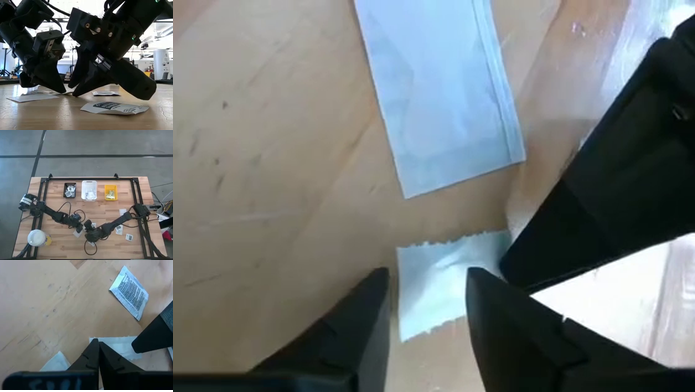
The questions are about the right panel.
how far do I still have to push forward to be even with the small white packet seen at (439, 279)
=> Around 0.013 m to go.
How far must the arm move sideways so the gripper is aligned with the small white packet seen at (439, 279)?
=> I'd say 0.002 m right.
